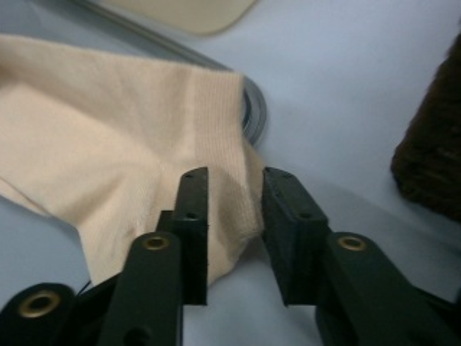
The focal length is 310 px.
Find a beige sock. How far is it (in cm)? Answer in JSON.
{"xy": [84, 131], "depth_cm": 13.5}
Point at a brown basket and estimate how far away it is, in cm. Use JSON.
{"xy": [453, 167], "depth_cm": 9.0}
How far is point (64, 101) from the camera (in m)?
0.145
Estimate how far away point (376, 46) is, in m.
0.150
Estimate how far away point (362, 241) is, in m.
0.068
